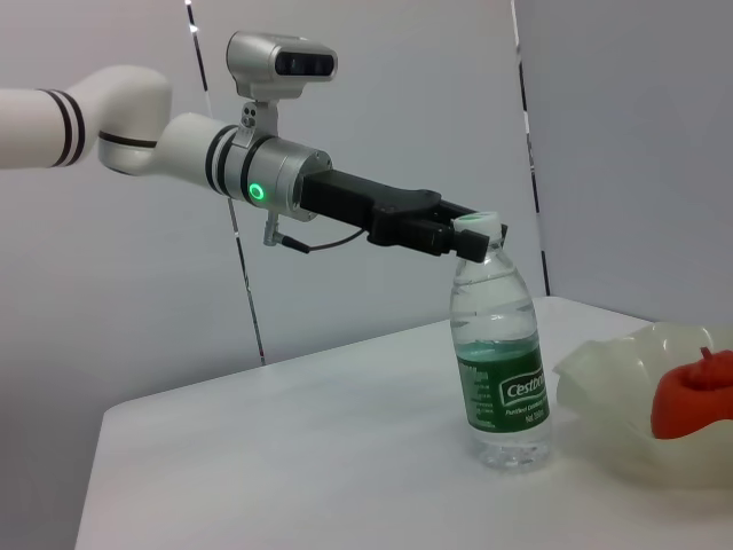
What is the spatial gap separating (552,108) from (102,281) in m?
0.60

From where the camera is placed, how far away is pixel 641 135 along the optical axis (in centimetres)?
74.8

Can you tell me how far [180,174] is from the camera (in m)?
0.56

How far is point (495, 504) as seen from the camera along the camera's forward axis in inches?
18.43

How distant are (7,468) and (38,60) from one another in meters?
0.49

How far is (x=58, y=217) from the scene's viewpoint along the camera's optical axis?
82.9cm

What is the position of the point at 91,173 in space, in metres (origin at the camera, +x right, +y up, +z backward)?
(-0.337, 0.122, -0.832)

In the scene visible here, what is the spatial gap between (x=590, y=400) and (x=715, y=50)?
1.176ft

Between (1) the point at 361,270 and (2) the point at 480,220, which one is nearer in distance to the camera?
(2) the point at 480,220

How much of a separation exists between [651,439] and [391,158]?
583 millimetres

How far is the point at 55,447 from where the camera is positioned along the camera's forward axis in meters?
0.86

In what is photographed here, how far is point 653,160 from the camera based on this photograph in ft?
2.42

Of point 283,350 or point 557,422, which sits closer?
point 557,422

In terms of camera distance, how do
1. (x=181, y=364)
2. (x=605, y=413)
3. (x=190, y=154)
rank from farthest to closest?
(x=181, y=364), (x=190, y=154), (x=605, y=413)

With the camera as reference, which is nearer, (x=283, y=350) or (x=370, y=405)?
(x=370, y=405)

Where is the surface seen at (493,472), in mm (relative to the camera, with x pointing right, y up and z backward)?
(87, -144, -512)

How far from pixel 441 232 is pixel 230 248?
1.562 ft

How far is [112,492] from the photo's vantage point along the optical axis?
591 mm

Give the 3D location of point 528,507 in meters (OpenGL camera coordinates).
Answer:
(0.101, -0.151, -0.458)

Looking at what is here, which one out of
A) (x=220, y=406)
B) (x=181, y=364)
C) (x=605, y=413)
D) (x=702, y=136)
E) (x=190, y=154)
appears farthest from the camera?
(x=181, y=364)

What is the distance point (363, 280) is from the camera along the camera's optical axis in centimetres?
93.8

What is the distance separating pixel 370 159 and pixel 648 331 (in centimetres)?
45.4

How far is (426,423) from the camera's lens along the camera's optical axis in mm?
620
